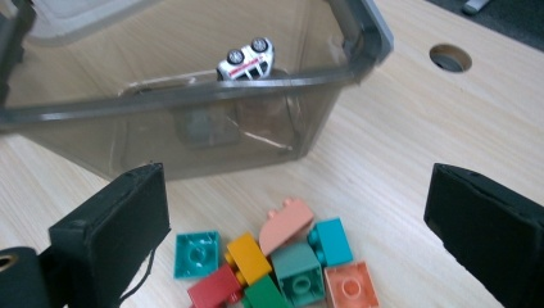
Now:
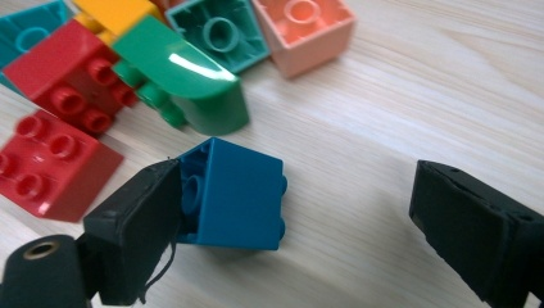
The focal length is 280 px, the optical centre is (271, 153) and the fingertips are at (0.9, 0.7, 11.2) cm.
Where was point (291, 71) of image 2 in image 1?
out of view
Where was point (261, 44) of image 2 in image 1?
[322, 293]
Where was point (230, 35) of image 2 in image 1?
[306, 285]
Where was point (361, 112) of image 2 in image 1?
out of view
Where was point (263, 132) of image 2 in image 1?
out of view
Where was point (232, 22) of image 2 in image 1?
[309, 280]
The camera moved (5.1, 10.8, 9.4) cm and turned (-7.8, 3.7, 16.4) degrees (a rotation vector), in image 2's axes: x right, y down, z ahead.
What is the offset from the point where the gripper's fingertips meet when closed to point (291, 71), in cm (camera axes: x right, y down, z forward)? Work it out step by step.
Match in image 1: out of view, so can't triangulate
Depth by eye ~ 12.1 cm
Right of the camera = (x - centre x) * depth / focal length = (291 - 271) * 12.1 / 280 = 0.9 cm
Down from the camera = (y - centre y) * depth / focal length = (71 - 153) * 12.1 / 280 = -3.5 cm
From the fingertips = (right, down, depth) - fingertips = (0.9, -3.5, 12.1) - (0.9, 0.7, 11.2) = (0.0, -4.2, 0.9) cm
If I closed now, would that point be between the fingertips? no
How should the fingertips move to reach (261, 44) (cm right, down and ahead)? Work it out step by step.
Match in image 1: (322, 293)
Lens distortion: small
Corrected for the turn = (322, 293) rotated by (7.8, -3.7, -16.4) degrees = (331, 231)
Parallax in y = 231 - 44 = 187 px
Pixels from centre = 231 - 153 = 78 px
Depth = (focal length * move down - pixels from centre * move ahead) / parallax = (280 * 10.8 - 78 * 9.4) / 187 = (3024 - 733.2) / 187 = 2290.8 / 187 = 12.3 cm
Right of the camera = (x - centre x) * depth / focal length = (261 - 271) * 12.3 / 280 = -0.4 cm
Down from the camera = (y - centre y) * depth / focal length = (44 - 153) * 12.3 / 280 = -4.8 cm
From the fingertips = (right, down, depth) - fingertips = (-0.4, -4.8, 12.3) - (0.9, 0.7, 11.2) = (-1.3, -5.5, 1.1) cm
If I closed now, would that point be between the fingertips? no
